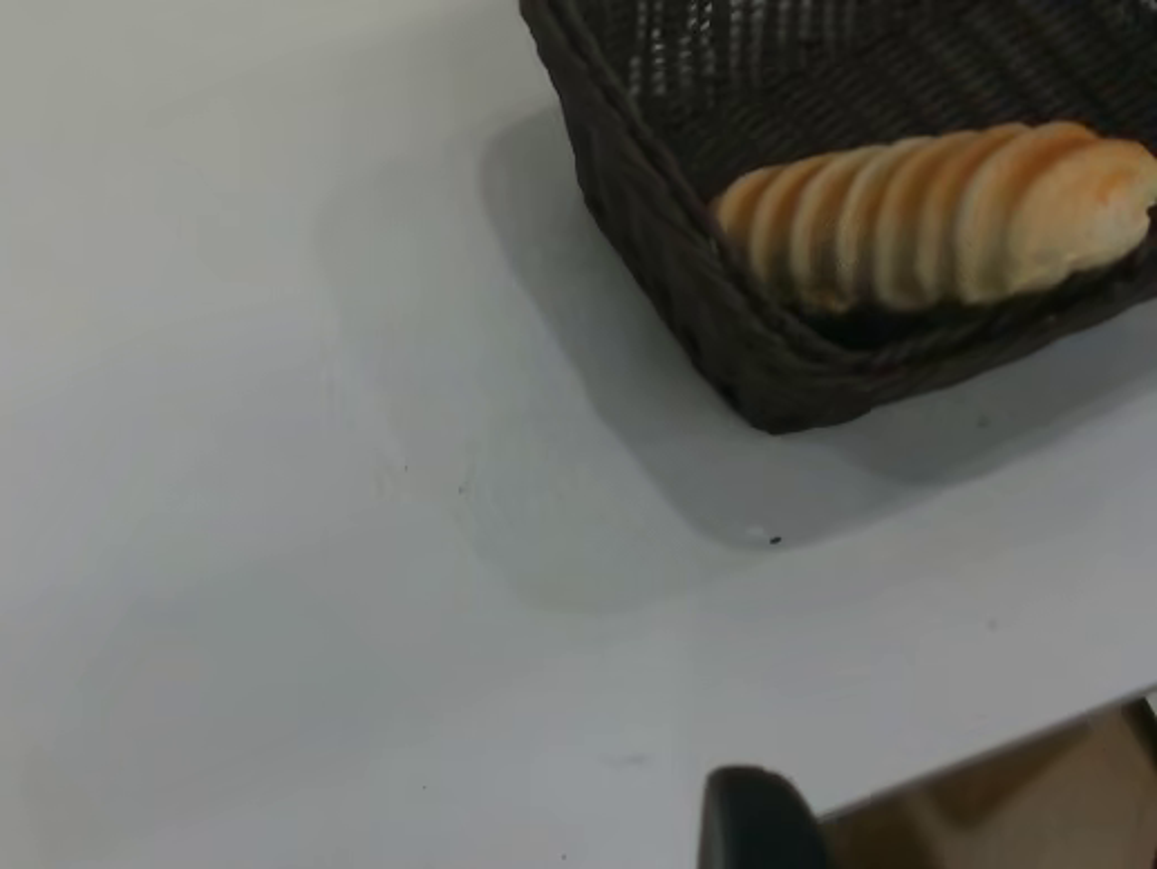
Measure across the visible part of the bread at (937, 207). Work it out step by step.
Real size ≈ 4.9 cm
Endpoints: (927, 137), (952, 304)
Size in the image = √((952 − 927)² + (304 − 137)²) = 169 px
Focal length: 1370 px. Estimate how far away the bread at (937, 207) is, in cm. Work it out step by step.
Depth = focal length × real size ÷ size in the image = 1370 × 4.9 ÷ 169 = 39.7 cm
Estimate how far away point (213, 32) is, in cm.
54.4
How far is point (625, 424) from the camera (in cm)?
47.4
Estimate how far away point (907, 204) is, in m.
0.386
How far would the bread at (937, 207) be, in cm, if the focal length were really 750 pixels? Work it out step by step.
Depth = focal length × real size ÷ size in the image = 750 × 4.9 ÷ 169 = 21.7 cm
